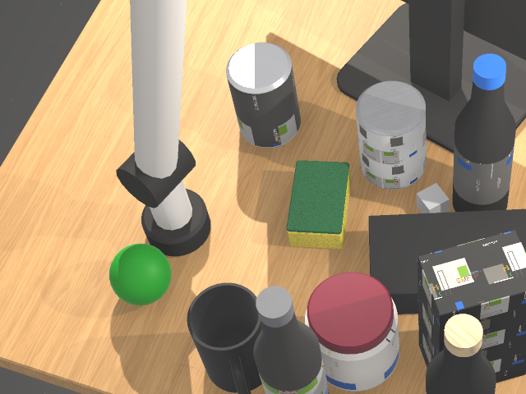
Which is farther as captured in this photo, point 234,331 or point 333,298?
point 234,331

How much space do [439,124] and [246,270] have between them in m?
0.283

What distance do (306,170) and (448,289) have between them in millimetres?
308

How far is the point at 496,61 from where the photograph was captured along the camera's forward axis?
38.52 inches

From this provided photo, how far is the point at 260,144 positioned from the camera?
1.237 metres

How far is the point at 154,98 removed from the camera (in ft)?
2.994

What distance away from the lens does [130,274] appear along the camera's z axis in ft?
3.613

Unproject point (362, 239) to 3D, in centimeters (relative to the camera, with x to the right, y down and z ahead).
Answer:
(11.0, 4.7, 116.0)

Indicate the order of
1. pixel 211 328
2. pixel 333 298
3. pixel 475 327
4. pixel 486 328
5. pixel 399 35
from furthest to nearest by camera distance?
pixel 399 35 > pixel 211 328 > pixel 333 298 > pixel 486 328 > pixel 475 327

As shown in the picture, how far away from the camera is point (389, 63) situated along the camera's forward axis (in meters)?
1.279

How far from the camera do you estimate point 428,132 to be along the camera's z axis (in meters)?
1.215

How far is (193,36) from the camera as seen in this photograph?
4.460ft

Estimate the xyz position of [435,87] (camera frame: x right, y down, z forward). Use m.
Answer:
(0.201, -0.128, 1.234)

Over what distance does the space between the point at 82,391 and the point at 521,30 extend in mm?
599

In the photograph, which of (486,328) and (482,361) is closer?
(482,361)

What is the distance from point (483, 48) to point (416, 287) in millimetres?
359

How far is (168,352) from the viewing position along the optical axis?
3.660 ft
